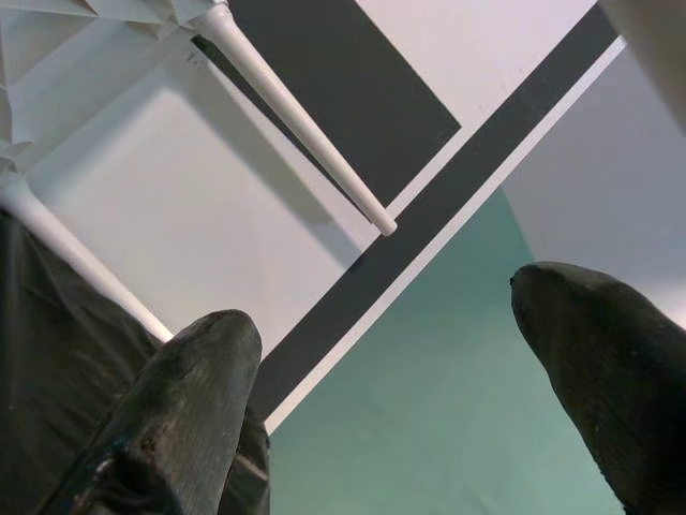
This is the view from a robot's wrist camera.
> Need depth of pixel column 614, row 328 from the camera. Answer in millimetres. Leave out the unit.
69
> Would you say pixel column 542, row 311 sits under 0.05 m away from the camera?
no
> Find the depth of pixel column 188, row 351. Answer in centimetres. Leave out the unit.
7.1
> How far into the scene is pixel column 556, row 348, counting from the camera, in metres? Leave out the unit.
0.080
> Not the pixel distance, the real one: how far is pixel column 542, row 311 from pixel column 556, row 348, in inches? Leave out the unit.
0.3
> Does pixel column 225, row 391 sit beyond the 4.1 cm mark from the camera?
yes
